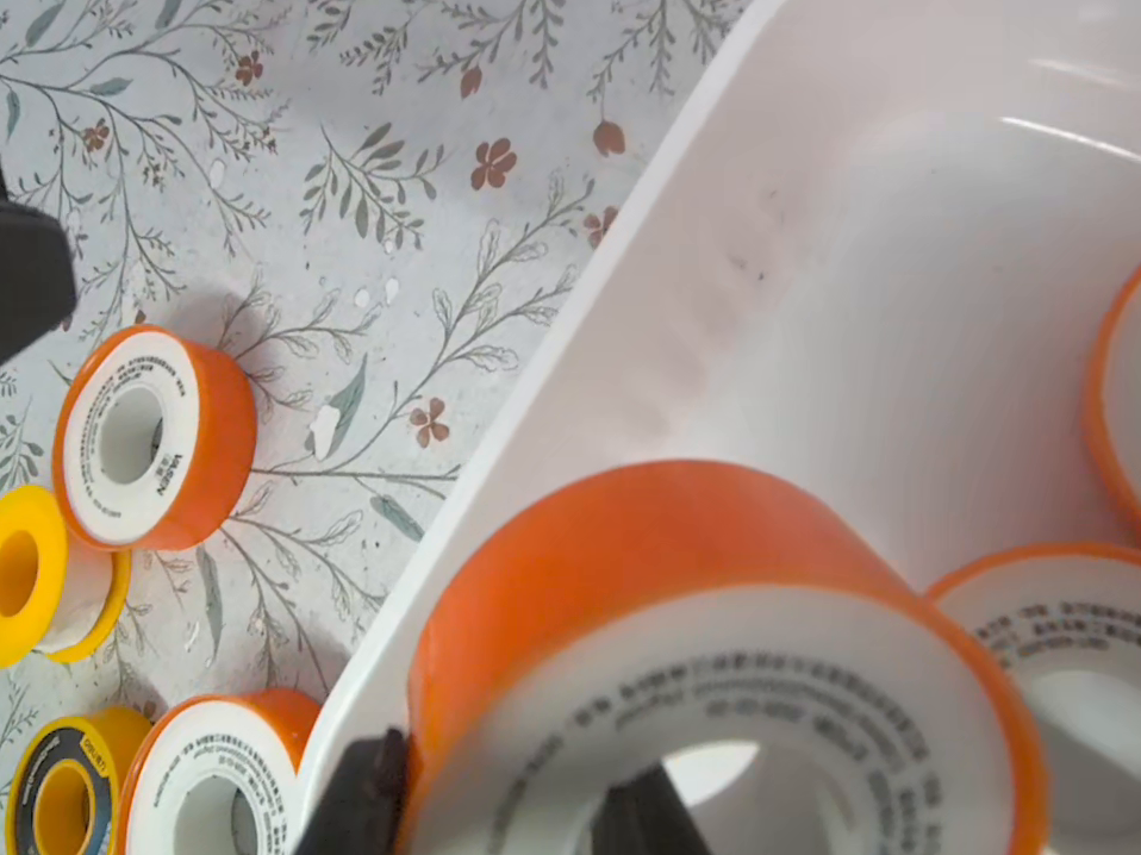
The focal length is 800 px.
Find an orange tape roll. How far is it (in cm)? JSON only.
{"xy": [797, 650], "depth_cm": 8.1}
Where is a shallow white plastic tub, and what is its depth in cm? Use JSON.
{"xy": [1067, 49], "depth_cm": 16.4}
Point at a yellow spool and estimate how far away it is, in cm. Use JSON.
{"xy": [43, 585], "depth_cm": 27.8}
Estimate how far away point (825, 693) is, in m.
0.082
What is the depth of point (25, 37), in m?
0.416
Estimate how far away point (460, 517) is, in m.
0.161
